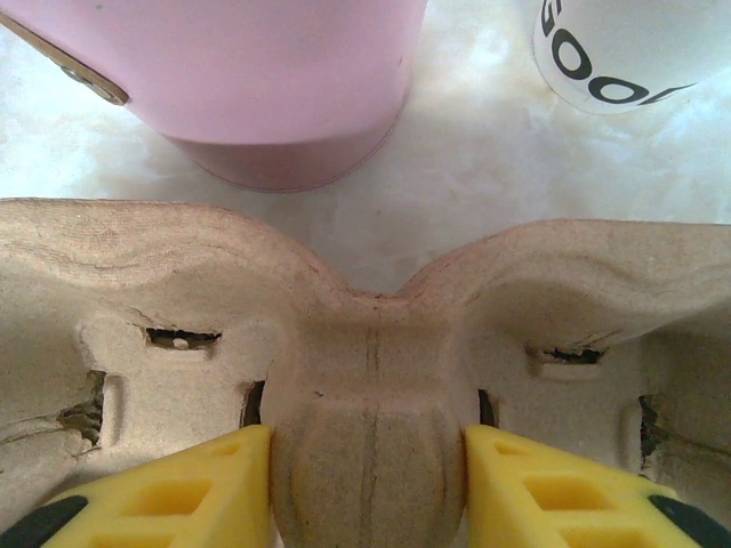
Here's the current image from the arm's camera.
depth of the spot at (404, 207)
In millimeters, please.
179 millimeters
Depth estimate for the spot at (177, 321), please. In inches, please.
4.6 inches
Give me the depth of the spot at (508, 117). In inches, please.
7.1 inches
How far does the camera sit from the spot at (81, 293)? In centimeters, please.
9.9 centimeters
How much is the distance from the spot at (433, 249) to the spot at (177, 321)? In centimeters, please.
10.1 centimeters
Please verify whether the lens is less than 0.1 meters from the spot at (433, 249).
No
